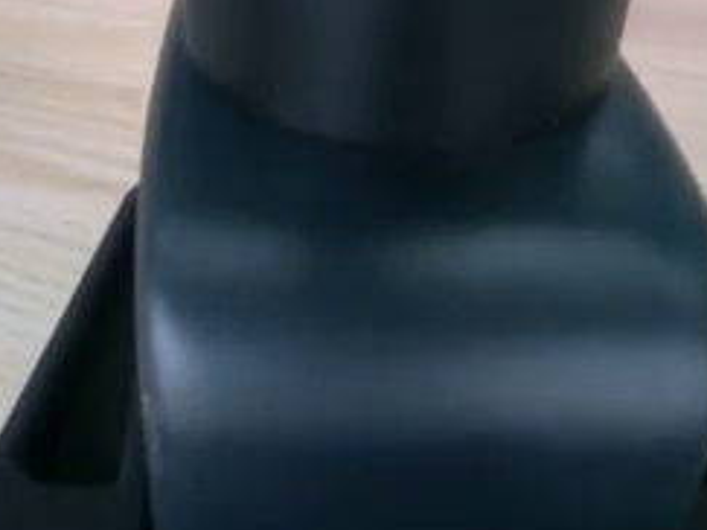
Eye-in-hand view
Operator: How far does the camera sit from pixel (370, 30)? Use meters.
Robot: Approximately 0.061 m.
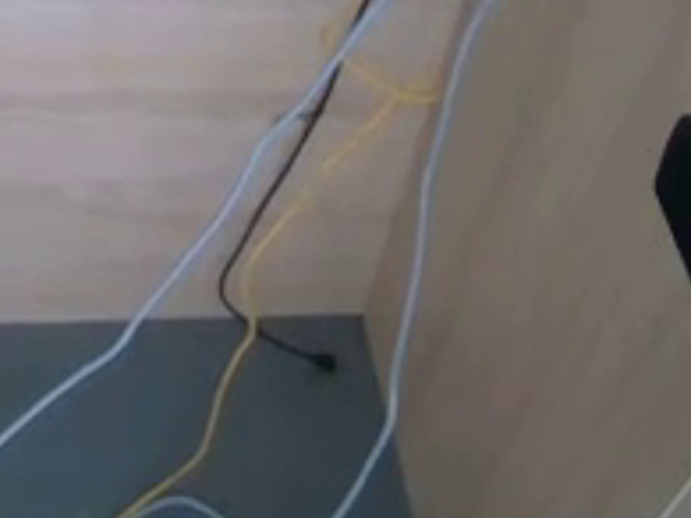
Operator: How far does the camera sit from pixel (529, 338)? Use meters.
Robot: Approximately 0.955 m.
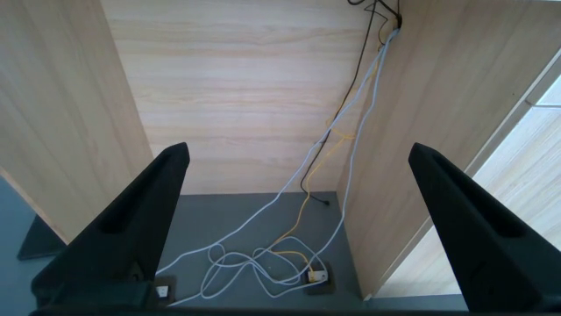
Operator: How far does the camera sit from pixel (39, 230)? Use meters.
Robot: Approximately 1.074 m.
